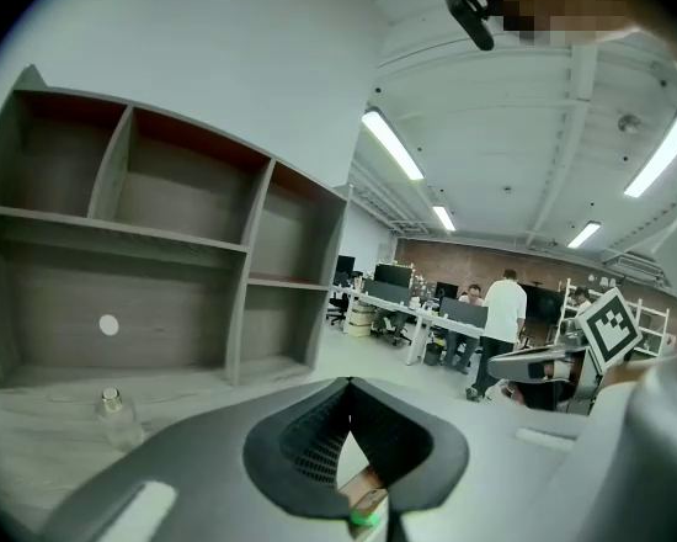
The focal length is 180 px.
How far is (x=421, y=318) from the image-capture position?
86.75 inches

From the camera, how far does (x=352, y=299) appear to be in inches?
121.78

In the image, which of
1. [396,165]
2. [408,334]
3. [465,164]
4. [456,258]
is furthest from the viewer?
[456,258]

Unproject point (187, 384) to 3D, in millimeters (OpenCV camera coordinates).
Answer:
(-364, 261, 325)

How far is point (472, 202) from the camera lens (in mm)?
2993

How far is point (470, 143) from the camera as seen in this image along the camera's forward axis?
173.2cm

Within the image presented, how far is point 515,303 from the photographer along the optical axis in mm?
1396

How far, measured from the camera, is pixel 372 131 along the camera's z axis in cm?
157.4

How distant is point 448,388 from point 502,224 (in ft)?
12.28

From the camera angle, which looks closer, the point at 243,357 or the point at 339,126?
the point at 243,357

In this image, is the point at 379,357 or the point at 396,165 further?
the point at 396,165

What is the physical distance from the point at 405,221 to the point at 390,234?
0.87 m

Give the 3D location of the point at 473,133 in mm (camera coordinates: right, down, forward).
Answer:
(1486, -1594, 1573)

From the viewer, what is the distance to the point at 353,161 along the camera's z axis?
2661 mm

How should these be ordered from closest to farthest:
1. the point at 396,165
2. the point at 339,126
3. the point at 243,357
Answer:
the point at 243,357 → the point at 339,126 → the point at 396,165

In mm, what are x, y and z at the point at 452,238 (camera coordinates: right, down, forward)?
(3044, -928, 4510)

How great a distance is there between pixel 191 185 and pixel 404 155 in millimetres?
2096

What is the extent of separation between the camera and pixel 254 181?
0.43 meters

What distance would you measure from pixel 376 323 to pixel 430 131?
2.96m

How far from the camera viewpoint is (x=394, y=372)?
198.7cm

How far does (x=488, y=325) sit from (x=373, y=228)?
3782mm
